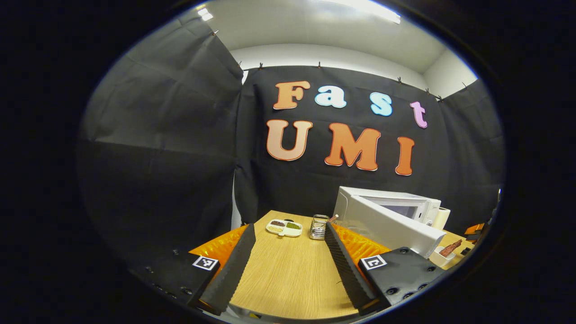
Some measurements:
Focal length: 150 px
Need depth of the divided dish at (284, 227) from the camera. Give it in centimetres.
roughly 60 cm

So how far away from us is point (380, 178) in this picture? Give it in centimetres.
roughly 81 cm

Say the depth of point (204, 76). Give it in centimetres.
roughly 59 cm

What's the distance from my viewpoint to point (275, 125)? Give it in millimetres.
roughly 974 mm

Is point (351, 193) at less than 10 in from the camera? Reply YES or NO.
NO

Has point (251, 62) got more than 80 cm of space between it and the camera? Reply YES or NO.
YES

